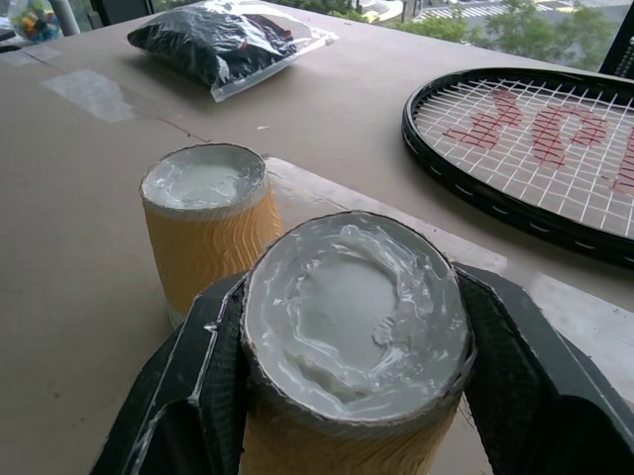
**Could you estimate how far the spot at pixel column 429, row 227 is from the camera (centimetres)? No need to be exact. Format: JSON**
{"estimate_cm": 25}

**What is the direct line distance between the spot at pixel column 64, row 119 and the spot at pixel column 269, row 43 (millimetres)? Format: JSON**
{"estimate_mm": 224}

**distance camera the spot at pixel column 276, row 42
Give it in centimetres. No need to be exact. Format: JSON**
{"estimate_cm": 43}

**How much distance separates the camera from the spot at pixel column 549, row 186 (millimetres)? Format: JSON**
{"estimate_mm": 293}

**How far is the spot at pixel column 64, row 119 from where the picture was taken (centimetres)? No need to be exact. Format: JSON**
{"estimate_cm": 38}

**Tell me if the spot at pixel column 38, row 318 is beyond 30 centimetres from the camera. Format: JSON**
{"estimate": false}

